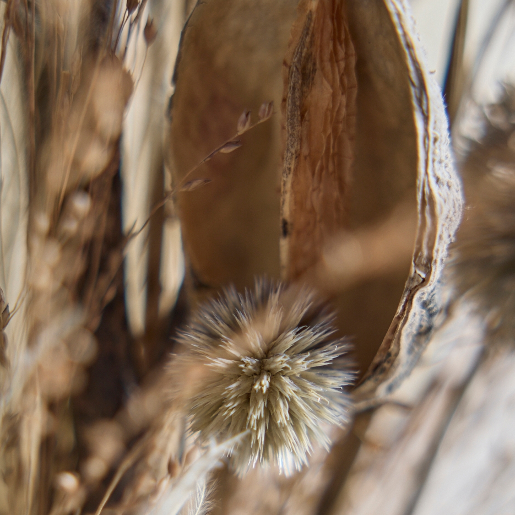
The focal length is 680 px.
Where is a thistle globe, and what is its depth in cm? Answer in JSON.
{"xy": [266, 373], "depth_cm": 8.0}
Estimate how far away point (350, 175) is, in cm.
8.5
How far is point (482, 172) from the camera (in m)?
0.102
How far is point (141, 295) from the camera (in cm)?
10.8
